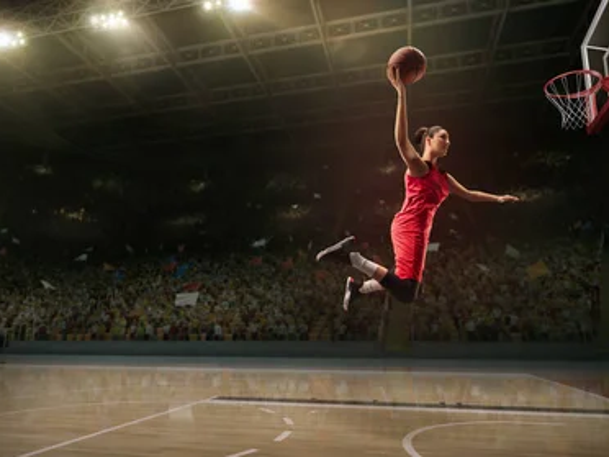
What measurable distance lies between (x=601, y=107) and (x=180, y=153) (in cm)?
1685

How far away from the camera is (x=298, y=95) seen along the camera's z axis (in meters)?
16.5

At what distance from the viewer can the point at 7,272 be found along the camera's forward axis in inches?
774

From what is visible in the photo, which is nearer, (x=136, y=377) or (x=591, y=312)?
(x=136, y=377)

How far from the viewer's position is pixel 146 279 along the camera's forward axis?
1912cm

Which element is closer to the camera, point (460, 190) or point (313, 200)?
point (460, 190)

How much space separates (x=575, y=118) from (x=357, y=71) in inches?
332

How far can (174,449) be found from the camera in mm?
4193

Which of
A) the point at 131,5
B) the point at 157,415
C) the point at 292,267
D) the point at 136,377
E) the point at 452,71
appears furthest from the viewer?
the point at 292,267

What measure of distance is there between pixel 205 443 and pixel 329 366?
25.0 feet

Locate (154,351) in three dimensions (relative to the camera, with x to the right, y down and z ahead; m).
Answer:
(-4.51, 3.69, 14.93)

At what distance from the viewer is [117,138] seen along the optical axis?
64.1ft

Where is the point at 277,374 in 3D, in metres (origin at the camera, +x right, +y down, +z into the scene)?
(-0.56, 2.99, 10.24)

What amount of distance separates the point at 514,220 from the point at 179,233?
13146mm

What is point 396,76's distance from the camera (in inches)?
134

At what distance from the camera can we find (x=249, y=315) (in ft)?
50.5

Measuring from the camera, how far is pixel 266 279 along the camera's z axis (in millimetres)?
17835

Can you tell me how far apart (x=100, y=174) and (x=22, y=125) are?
12.6 feet

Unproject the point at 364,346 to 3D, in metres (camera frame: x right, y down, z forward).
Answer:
(1.60, 3.18, 13.50)

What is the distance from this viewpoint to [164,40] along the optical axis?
1322cm

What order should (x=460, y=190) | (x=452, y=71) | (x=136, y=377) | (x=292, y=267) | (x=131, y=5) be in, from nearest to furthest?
(x=460, y=190) → (x=136, y=377) → (x=131, y=5) → (x=452, y=71) → (x=292, y=267)

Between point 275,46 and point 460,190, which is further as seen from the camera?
point 275,46

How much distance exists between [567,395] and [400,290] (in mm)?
5048
